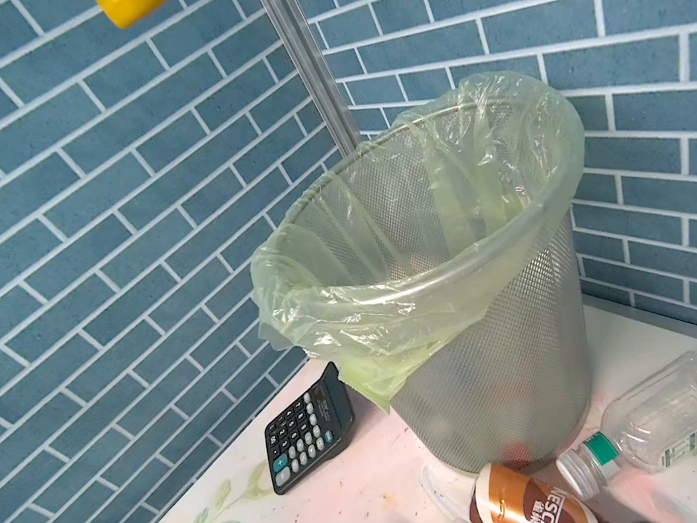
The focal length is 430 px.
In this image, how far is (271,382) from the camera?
2.549 feet

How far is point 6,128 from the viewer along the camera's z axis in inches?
21.25

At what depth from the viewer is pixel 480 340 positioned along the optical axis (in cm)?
30.3

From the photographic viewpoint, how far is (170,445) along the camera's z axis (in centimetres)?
69.6

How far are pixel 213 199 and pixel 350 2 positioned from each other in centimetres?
31.0

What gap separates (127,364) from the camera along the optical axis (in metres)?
0.643

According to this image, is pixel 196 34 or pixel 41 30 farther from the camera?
pixel 196 34

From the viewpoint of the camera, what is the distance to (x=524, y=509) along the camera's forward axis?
1.126 ft

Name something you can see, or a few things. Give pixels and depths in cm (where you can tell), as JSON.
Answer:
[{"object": "calculator", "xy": [305, 427], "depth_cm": 59.8}, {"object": "clear green-collared bottle", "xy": [664, 412]}]

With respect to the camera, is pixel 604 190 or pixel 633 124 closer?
pixel 633 124

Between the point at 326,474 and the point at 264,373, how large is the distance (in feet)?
0.831

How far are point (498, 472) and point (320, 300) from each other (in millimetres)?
240

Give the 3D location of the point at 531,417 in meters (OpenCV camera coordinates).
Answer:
(0.167, 0.133, 0.368)

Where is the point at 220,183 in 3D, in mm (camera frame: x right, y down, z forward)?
(-179, -102, 675)

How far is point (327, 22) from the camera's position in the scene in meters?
0.639

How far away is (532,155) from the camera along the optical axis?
37.9 centimetres

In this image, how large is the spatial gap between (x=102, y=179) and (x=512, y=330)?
528 millimetres

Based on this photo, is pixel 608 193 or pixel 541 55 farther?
pixel 608 193
